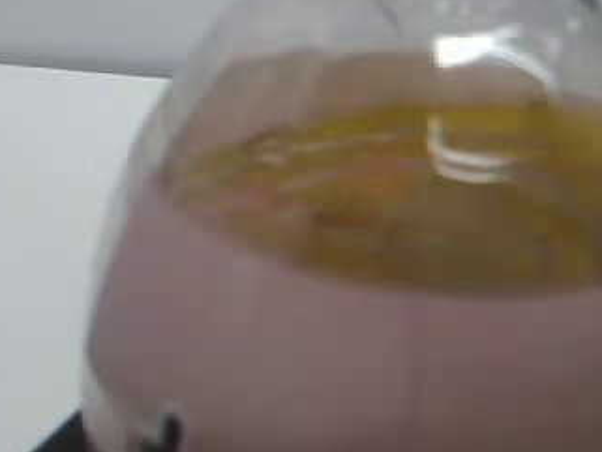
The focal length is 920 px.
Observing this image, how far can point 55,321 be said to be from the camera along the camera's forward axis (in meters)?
0.40

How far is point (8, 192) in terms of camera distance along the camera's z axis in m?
0.52

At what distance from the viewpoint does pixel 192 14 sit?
642mm

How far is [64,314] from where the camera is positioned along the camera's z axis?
1.339 ft

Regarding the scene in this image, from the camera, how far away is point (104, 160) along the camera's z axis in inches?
21.80

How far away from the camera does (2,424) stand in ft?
1.13
